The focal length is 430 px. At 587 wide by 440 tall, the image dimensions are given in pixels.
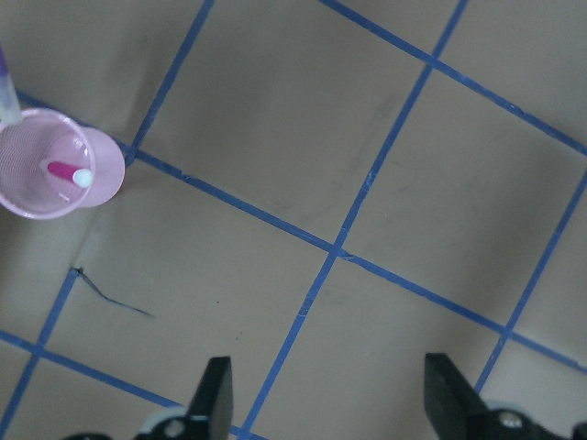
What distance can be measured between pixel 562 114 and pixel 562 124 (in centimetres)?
1.1

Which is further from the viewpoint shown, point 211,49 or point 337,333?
point 337,333

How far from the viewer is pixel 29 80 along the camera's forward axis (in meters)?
0.425

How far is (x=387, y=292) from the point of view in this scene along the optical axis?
486 millimetres

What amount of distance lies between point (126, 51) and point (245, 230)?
0.719ft

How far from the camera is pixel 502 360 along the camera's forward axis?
509mm

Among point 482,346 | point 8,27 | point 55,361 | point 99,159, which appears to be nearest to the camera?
point 99,159

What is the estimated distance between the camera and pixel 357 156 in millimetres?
466

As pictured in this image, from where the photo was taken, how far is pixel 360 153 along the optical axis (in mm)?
466

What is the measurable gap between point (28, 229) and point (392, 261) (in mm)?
390

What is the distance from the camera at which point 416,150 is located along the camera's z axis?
47.2cm

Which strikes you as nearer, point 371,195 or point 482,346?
point 371,195

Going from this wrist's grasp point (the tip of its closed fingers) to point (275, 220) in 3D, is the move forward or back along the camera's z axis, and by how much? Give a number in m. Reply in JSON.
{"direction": "forward", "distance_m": 0.305}

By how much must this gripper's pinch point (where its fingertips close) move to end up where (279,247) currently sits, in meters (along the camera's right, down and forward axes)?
(-0.029, -0.030, 0.308)

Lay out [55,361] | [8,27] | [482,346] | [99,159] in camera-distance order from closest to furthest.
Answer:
[99,159], [8,27], [55,361], [482,346]

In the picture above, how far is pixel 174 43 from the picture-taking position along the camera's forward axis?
0.435 meters

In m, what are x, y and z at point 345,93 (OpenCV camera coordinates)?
(0.054, -0.137, 0.458)

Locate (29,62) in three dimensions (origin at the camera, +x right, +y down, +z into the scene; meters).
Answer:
(-0.265, -0.159, 0.423)

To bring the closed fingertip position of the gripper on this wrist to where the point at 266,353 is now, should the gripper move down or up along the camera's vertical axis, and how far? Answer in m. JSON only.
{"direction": "down", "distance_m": 0.091}

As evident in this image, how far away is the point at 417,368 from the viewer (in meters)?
0.500

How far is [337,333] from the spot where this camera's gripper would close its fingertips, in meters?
0.334

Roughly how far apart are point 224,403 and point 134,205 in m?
0.354

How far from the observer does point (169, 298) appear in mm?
462

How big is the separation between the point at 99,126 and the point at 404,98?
1.059 feet

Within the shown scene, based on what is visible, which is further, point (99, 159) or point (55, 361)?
point (55, 361)

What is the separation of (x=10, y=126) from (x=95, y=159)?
6.9cm

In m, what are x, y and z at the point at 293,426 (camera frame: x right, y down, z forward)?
(-0.002, 0.237, 0.492)
